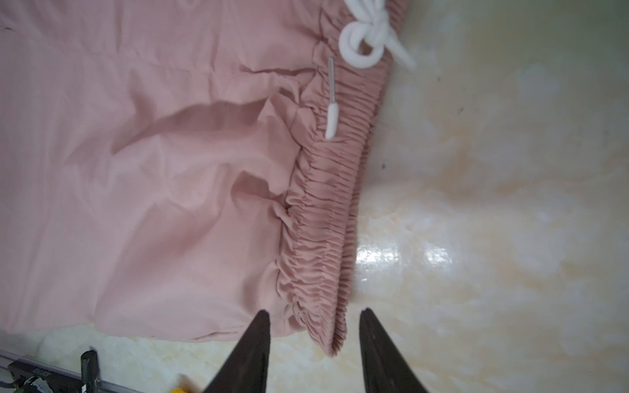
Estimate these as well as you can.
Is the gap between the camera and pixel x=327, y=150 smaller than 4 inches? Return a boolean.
false
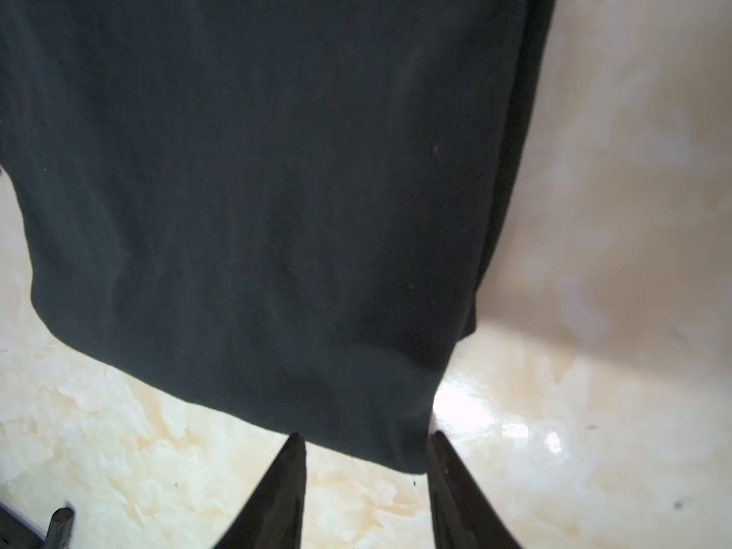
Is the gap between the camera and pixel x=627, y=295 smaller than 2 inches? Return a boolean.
false
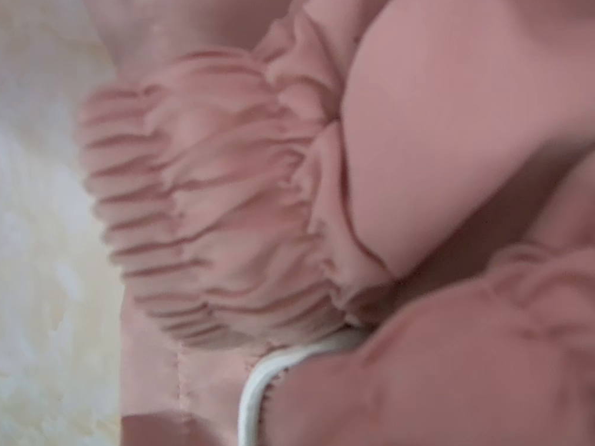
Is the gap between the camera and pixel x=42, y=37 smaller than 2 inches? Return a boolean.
false
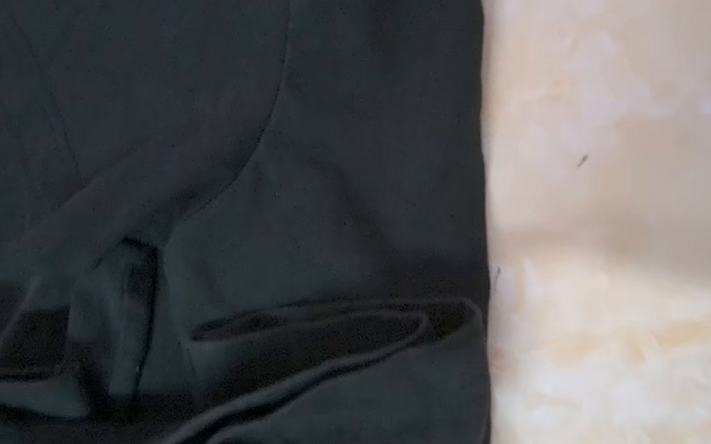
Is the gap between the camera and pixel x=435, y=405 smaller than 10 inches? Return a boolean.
true
